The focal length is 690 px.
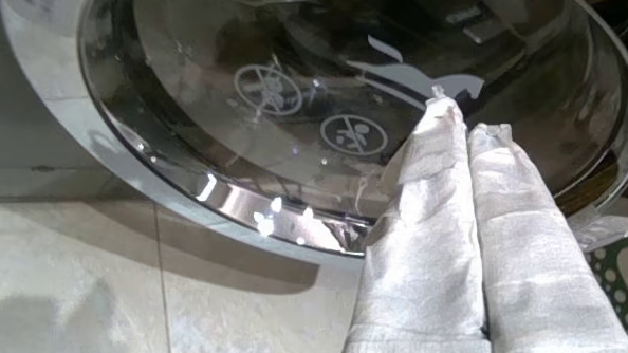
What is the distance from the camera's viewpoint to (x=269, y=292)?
1189mm

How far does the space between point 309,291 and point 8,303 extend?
1.514 ft

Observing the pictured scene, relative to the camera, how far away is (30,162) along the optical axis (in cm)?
82.6

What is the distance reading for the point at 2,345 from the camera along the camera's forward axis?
3.249 feet

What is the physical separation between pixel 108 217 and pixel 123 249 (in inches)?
2.21

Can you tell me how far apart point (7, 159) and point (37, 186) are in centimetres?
9.2

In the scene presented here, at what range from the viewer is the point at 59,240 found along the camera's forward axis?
3.552 feet

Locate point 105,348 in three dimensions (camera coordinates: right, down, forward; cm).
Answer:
(-29.8, 24.8, 104.3)

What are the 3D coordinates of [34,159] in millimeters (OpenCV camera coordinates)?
(-310, -20, 816)

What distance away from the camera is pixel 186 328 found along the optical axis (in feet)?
3.621

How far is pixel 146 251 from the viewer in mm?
1131

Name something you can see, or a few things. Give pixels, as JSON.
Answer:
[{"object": "door", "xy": [358, 70]}]

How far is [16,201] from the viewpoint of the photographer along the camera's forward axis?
0.928 m

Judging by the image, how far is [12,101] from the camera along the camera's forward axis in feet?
2.277
